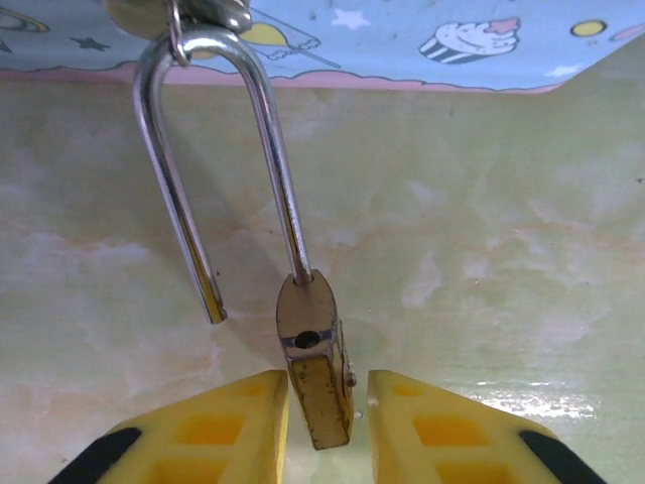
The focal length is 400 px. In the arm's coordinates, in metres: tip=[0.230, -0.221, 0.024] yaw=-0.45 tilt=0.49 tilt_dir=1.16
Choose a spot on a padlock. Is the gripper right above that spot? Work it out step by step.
Padlock: at (320, 378)
Spot straight below the gripper: (327, 365)
Gap right in the image: about -0.001 m
Gap up in the image: about 0.002 m
Image right, in the arm's axes = (cos(yaw), sin(yaw)) = (cos(-0.45), sin(-0.45)) = (0.900, -0.435)
Image up, in the arm's axes = (-sin(yaw), cos(yaw)) = (0.435, 0.900)
Move = gap right * image right + gap up * image up = -0.001 * (0.900, -0.435) + 0.002 * (0.435, 0.900) = (0.000, 0.002) m
Target = tip + move = (0.230, -0.221) + (0.000, 0.002) = (0.230, -0.219) m
Length of the move = sqrt(0.000^2 + 0.002^2) = 0.002 m
Lined up (within 0.02 m)? 0.002 < 0.02, so yes
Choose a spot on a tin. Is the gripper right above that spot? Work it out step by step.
Tin: at (423, 34)
Spot straight below the gripper: (327, 365)
Gap right in the image: about 0.017 m
Gap up in the image: about 0.067 m
Image right, in the arm's axes = (cos(yaw), sin(yaw)) = (cos(-0.45), sin(-0.45)) = (0.900, -0.435)
Image up, in the arm's axes = (-sin(yaw), cos(yaw)) = (0.435, 0.900)
Move = gap right * image right + gap up * image up = 0.017 * (0.900, -0.435) + 0.067 * (0.435, 0.900) = (0.044, 0.053) m
Target = tip + move = (0.230, -0.221) + (0.044, 0.053) = (0.274, -0.168) m
Length of the move = sqrt(0.044^2 + 0.053^2) = 0.069 m
Lined up (within 0.02 m)? 0.069 >= 0.02, so no
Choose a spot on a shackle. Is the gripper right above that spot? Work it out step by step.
Shackle: at (191, 161)
Spot straight below the gripper: (327, 365)
Gap right in the image: about -0.036 m
Gap up in the image: about 0.050 m
Image right, in the arm's axes = (cos(yaw), sin(yaw)) = (cos(-0.45), sin(-0.45)) = (0.900, -0.435)
Image up, in the arm's axes = (-sin(yaw), cos(yaw)) = (0.435, 0.900)
Move = gap right * image right + gap up * image up = -0.036 * (0.900, -0.435) + 0.050 * (0.435, 0.900) = (-0.011, 0.061) m
Target = tip + move = (0.230, -0.221) + (-0.011, 0.061) = (0.219, -0.160) m
Length of the move = sqrt((-0.011)^2 + 0.061^2) = 0.062 m
Lined up (within 0.02 m)? 0.062 >= 0.02, so no
